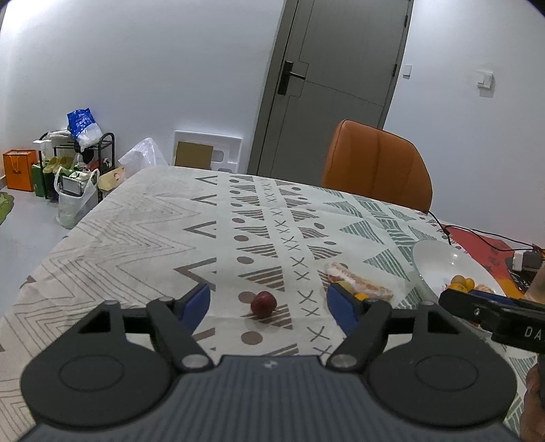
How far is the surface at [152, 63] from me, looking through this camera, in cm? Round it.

The camera is 127 centimetres from the surface at [152, 63].

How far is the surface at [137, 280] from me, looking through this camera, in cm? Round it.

The camera is 22 centimetres from the surface at [137, 280].

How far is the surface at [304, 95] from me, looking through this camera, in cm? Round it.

The camera is 151 centimetres from the surface at [304, 95].

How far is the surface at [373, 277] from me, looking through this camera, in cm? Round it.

The camera is 30 centimetres from the surface at [373, 277].

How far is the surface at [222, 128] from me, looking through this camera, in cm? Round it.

The camera is 158 centimetres from the surface at [222, 128].

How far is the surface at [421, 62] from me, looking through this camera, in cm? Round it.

The camera is 117 centimetres from the surface at [421, 62].

